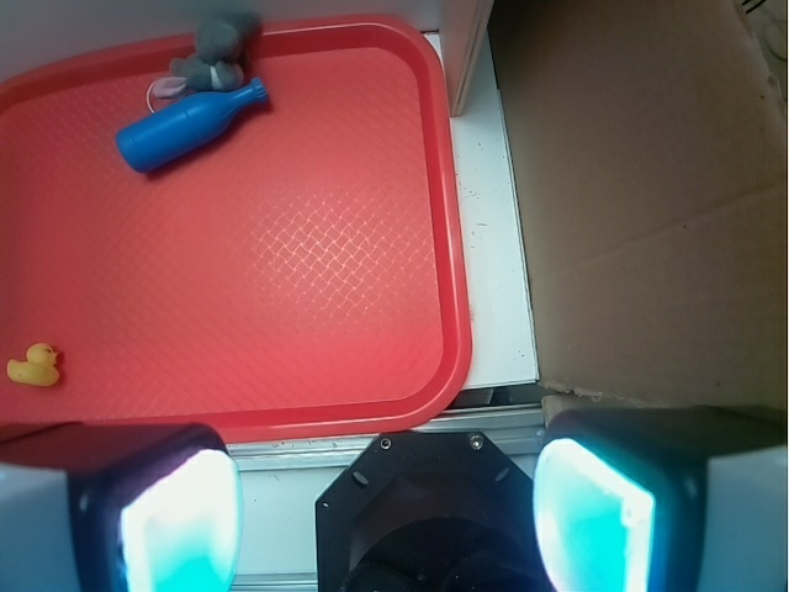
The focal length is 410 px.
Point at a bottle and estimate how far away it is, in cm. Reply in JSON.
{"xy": [185, 125], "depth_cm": 29.4}
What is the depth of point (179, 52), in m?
0.305
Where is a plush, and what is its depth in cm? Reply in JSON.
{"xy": [217, 56], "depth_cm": 29.2}
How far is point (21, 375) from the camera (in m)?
0.285
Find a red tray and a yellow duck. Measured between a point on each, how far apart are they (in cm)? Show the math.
Red tray: pixel (450, 308), depth ≈ 29.7 cm
Yellow duck: pixel (32, 364), depth ≈ 28.7 cm
Offset across the image ≈ 31.6 cm
Depth offset = 29.7 - 28.7 = 1.0 cm
Distance = sqrt(offset across the image^2 + depth offset^2) = sqrt(31.6^2 + 1.0^2) = 31.6 cm
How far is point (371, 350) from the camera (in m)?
0.300
